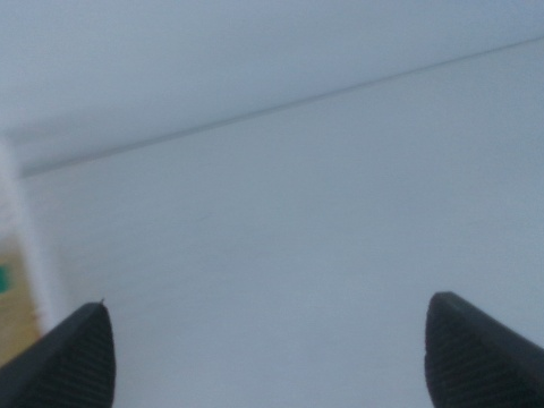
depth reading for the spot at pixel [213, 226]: 53.8 cm
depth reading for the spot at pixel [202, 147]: 59.3 cm
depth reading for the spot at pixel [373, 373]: 45.4 cm
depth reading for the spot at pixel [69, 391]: 9.1 cm
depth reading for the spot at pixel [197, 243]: 52.7 cm
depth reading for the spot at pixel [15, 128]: 51.6 cm
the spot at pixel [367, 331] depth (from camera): 47.4 cm
